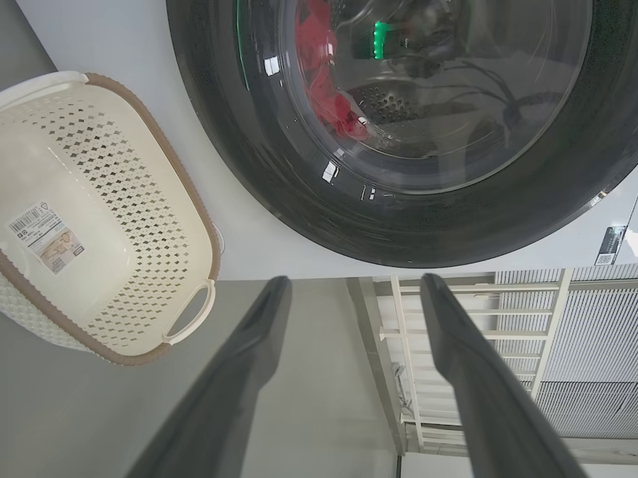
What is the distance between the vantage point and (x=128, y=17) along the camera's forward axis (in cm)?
35.9

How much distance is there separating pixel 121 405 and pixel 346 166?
1.537 ft

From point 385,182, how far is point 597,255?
12.13 inches

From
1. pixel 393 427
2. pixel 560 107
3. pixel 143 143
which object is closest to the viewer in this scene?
pixel 560 107

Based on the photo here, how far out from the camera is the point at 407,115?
0.393m

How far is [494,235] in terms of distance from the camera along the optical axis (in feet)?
1.201

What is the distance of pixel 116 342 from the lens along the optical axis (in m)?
0.403

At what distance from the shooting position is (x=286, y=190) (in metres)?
0.392

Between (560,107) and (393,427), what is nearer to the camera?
(560,107)

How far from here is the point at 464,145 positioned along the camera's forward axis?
364 millimetres

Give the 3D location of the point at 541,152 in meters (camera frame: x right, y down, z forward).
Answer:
(0.237, -0.093, 0.316)

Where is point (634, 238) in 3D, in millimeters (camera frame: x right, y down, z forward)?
(410, 0, 369)

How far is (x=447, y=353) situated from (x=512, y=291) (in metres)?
1.541

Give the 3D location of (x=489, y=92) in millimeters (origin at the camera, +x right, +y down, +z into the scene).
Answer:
(185, -160, 327)

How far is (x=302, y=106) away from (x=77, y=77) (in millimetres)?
221

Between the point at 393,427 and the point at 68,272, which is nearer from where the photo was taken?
the point at 68,272

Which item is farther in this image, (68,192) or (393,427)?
(393,427)

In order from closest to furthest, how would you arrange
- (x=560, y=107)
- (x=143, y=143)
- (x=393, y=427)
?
(x=560, y=107) → (x=143, y=143) → (x=393, y=427)

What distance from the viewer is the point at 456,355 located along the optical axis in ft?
0.210

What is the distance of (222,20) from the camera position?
314mm

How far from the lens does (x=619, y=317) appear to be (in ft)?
4.416

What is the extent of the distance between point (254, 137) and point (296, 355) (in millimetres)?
759

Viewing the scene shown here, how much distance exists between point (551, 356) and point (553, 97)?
71.31 inches
